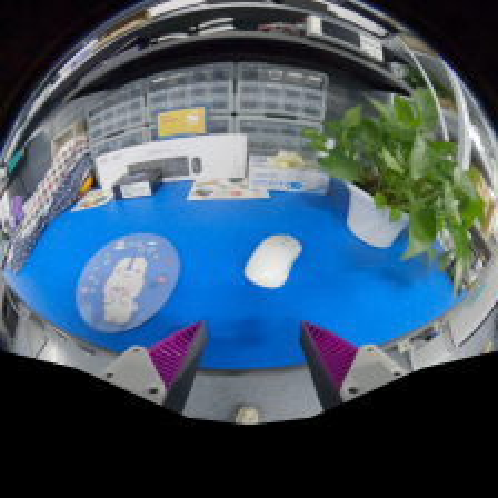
Operator: If I nudge the white computer mouse closer to the green potted plant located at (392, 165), which way does it travel in the photo, right or left?
Robot: Right
Operator: If this image were projected onto a thin translucent screen, which side of the green potted plant would the white computer mouse seem to be on, right or left, to someone standing behind the screen?
Robot: Right
